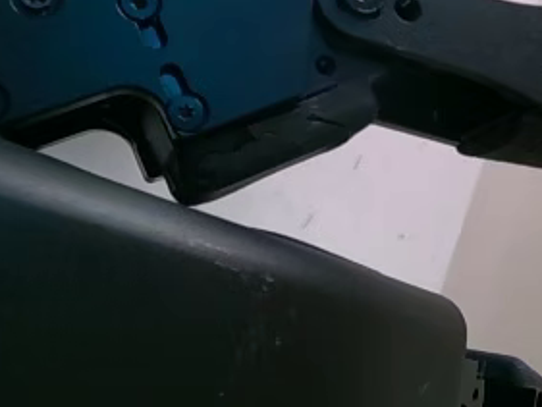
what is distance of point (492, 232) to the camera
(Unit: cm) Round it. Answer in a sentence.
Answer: It's about 87 cm away.
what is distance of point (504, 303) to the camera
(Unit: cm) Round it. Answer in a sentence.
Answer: It's about 85 cm away.
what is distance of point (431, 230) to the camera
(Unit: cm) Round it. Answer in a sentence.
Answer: It's about 54 cm away.
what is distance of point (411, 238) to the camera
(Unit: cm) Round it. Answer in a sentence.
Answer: It's about 52 cm away.
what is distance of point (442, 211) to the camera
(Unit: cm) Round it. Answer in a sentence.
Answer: It's about 55 cm away.
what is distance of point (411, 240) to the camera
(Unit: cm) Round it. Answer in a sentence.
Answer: It's about 52 cm away.
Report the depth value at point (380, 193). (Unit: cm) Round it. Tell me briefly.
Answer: Roughly 47 cm from the viewpoint.
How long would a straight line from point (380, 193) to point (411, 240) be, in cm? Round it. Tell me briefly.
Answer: Estimated: 6 cm.
